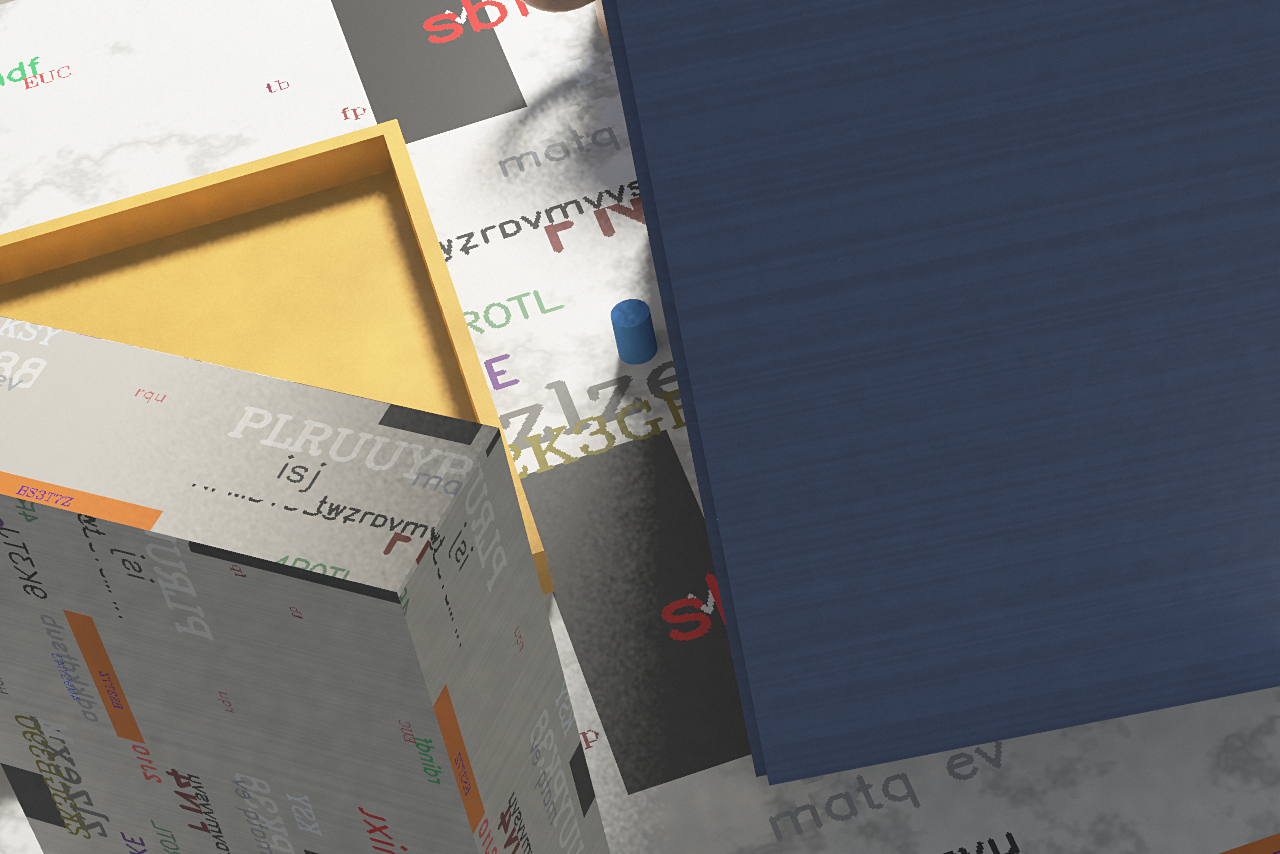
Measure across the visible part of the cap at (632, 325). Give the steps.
Physical size ≈ 2.3 cm
Opposite edges: (627, 299), (640, 363)
Size in pixels = √((640 - 627)² + (363 - 299)²) = 65 px
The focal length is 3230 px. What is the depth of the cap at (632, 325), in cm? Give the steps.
Distance = focal length · physical size / size in pixels = 3230 · 2.3 / 65 = 114.3 cm
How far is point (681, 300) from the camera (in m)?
0.849
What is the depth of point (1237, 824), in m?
0.968
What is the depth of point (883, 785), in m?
0.996
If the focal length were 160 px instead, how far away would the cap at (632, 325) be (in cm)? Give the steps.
Distance = focal length · physical size / size in pixels = 160 · 2.3 / 65 = 5.7 cm
